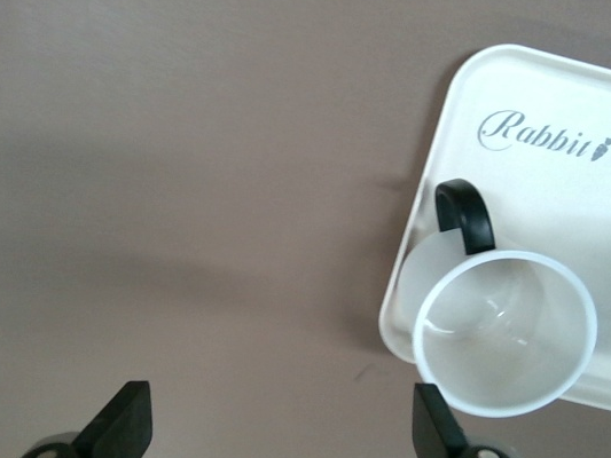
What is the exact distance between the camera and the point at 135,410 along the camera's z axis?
0.451 ft

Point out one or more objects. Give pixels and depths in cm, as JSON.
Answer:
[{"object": "tray", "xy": [535, 132], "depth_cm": 29.0}]

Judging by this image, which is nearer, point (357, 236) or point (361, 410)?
point (357, 236)

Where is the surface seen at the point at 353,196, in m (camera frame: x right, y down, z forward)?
(0.033, -0.022, 0.307)

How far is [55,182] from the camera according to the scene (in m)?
0.313

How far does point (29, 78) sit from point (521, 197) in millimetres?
341

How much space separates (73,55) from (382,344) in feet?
0.960

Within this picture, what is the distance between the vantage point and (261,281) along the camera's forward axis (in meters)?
0.323

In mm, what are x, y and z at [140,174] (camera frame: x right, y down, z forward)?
(-114, -38, 309)

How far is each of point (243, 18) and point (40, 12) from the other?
0.132 m

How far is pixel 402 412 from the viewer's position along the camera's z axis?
0.341 m

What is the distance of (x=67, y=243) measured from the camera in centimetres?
32.2

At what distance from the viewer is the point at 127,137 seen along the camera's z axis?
30.4 cm

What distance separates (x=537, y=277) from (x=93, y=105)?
0.310 metres

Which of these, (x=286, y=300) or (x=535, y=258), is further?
(x=286, y=300)

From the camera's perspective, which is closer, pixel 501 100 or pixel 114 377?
pixel 501 100

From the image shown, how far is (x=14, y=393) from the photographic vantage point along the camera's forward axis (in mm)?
351

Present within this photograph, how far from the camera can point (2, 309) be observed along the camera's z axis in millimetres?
336
